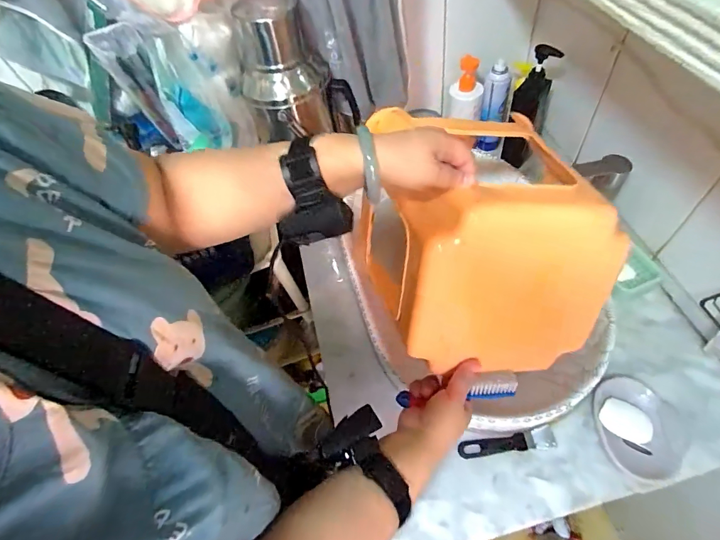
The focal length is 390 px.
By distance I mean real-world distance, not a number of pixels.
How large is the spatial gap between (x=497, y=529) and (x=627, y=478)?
19.0 cm

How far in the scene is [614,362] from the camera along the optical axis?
2.022 feet

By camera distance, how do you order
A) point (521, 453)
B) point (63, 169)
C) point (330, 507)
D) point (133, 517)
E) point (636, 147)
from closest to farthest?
point (133, 517) → point (63, 169) → point (330, 507) → point (521, 453) → point (636, 147)

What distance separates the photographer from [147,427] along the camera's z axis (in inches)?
9.90

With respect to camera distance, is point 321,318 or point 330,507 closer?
point 330,507

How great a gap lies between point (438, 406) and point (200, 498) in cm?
27.9

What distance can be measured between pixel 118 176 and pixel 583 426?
2.112ft

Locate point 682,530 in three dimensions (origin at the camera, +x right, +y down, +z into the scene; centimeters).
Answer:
(80.5, 65.0, 95.6)

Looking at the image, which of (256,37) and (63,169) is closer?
(63,169)

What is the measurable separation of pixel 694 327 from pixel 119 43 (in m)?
0.956

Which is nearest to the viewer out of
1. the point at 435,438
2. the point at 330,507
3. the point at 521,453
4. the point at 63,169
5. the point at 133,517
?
the point at 133,517

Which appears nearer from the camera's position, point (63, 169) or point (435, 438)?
point (63, 169)

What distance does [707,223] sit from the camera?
22.36 inches

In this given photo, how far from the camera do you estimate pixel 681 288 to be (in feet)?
2.083

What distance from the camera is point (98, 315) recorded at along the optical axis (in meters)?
0.254

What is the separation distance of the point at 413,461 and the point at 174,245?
330mm

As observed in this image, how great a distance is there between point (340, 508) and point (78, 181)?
34.4 centimetres

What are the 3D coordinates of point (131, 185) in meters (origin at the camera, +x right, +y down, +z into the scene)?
(-0.187, -0.069, 0.324)

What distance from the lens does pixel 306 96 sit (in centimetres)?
64.1

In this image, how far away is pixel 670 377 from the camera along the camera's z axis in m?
0.590

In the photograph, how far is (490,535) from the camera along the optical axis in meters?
0.513

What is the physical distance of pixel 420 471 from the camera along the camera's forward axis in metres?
0.407

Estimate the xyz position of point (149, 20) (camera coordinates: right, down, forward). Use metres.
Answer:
(-0.274, -0.325, 0.516)
